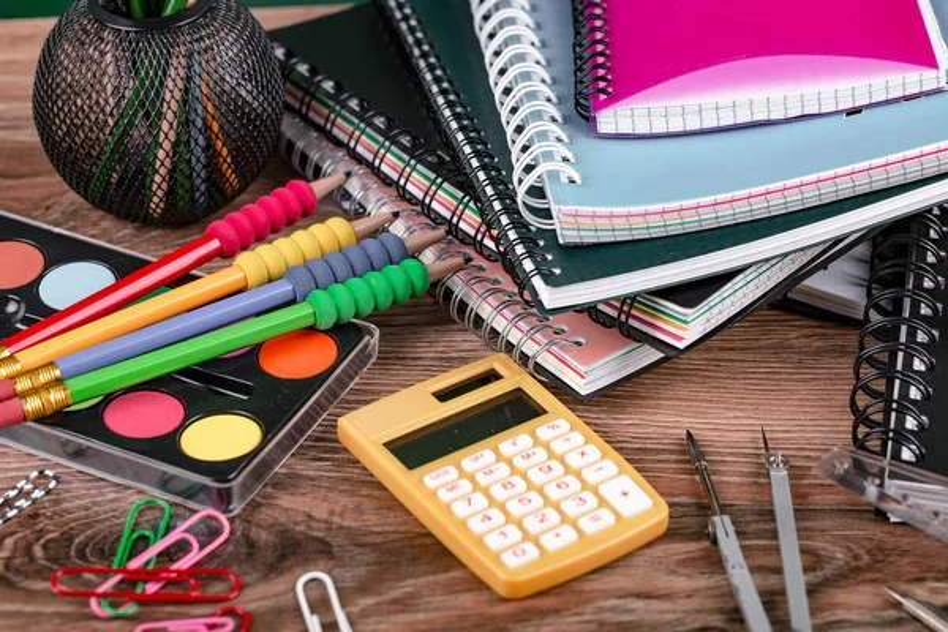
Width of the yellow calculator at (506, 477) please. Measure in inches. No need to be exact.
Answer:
2 inches
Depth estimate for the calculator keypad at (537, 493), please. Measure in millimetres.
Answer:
632 millimetres
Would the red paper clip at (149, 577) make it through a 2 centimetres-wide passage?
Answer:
yes
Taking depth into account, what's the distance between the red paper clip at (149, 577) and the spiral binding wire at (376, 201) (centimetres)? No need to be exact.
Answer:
20 centimetres
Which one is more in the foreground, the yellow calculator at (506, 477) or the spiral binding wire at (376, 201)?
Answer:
the yellow calculator
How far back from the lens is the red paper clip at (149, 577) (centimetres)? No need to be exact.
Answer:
61 centimetres
